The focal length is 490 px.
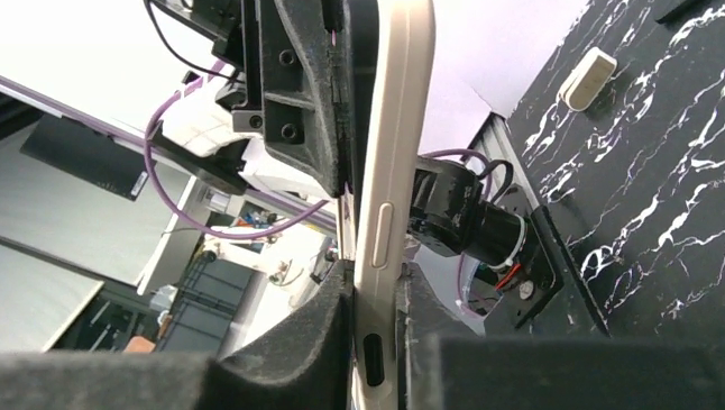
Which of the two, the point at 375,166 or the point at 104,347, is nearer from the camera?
the point at 375,166

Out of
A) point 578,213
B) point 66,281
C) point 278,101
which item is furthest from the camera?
point 66,281

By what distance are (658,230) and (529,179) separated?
0.241m

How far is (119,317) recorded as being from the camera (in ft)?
9.671

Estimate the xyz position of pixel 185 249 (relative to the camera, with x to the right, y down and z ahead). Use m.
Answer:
(-0.390, 0.100, 1.115)

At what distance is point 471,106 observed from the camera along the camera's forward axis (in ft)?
2.537

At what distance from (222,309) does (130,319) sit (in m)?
0.601

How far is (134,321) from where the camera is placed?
2.949 meters

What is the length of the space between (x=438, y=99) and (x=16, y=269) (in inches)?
122.82

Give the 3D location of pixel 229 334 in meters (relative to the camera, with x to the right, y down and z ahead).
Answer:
(-0.722, 0.708, 2.719)

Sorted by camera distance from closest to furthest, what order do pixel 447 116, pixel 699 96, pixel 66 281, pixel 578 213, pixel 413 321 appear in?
1. pixel 413 321
2. pixel 699 96
3. pixel 578 213
4. pixel 447 116
5. pixel 66 281

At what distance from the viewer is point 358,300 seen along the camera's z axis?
120 millimetres

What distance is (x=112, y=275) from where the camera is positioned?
3070 millimetres

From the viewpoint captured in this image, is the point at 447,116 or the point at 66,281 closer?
the point at 447,116

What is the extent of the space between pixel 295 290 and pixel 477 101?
3.024 ft

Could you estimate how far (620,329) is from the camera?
0.336 metres

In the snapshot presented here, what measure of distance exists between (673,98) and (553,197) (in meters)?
0.153

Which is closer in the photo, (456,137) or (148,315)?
(456,137)

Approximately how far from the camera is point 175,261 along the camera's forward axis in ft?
3.598

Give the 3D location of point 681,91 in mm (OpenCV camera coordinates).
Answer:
(266, -95, 383)

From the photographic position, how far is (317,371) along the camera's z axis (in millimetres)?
71

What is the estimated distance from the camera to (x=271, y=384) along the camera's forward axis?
0.047m

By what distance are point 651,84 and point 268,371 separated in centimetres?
47.2
